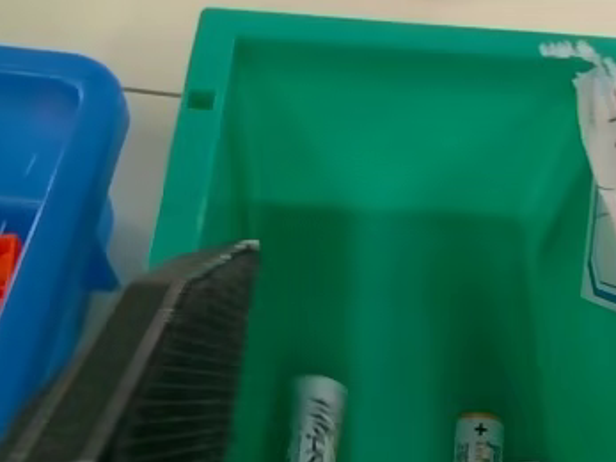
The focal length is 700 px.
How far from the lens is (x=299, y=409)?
20.9cm

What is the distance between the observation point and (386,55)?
197mm

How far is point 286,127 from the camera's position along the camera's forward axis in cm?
22.3

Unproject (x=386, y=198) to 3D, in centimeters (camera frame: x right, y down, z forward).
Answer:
(2.9, -1.2, 25.2)

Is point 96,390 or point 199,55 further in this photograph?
point 199,55

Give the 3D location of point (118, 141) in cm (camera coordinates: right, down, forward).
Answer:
(-5.0, -2.4, 19.1)

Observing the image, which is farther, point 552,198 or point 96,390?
point 552,198

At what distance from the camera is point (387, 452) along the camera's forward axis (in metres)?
0.214

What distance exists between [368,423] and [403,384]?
1.7 centimetres

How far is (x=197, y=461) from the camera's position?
0.240 ft

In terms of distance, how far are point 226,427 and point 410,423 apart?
5.84 inches

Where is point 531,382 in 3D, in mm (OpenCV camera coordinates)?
(73, 50, 223)

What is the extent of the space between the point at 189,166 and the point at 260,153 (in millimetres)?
60

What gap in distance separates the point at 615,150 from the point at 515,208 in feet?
0.244

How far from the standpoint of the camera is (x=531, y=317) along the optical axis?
0.766ft

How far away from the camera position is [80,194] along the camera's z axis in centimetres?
17.7

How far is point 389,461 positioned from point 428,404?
0.86 inches

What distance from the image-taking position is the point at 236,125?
0.204 meters

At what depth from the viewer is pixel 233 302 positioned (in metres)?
0.087

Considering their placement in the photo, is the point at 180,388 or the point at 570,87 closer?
the point at 180,388

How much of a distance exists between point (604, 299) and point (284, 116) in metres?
0.108
